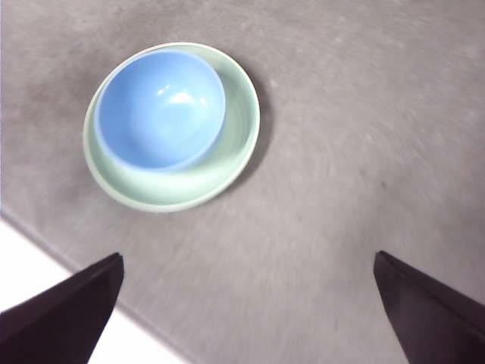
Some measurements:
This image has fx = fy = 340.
does the gripper need to shift right to line up with the green plate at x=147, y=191
=> No
So is the blue bowl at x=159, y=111 left of the fingers, or right of them?
=> left
How far is the blue bowl displaced vertically from the end effector's aim, in the end effector frame? Give it in mm.
=> up by 4
Still short of the green plate after the jaws advance 350 millimetres straight ahead?
=> No
